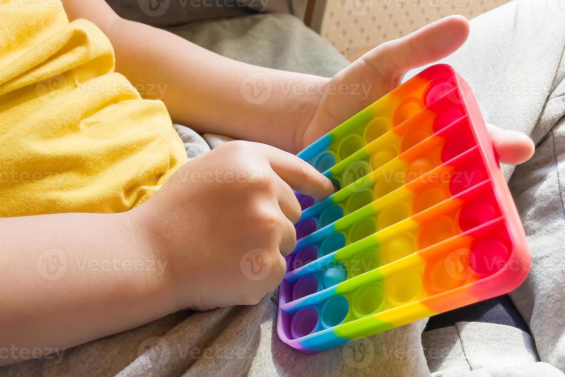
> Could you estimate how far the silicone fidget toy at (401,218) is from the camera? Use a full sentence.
The silicone fidget toy at (401,218) appears at a camera distance of 253 millimetres.
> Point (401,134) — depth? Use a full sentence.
The camera is separated from point (401,134) by 269 millimetres.
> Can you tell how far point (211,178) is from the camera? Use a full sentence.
In this image, the depth of point (211,178) is roughly 260 millimetres.
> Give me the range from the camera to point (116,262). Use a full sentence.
Point (116,262) is at a depth of 246 millimetres.
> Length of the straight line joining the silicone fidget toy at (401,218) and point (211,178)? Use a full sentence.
Between the silicone fidget toy at (401,218) and point (211,178), the distance is 88 millimetres.
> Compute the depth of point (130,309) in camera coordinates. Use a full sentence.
The depth of point (130,309) is 247 millimetres.
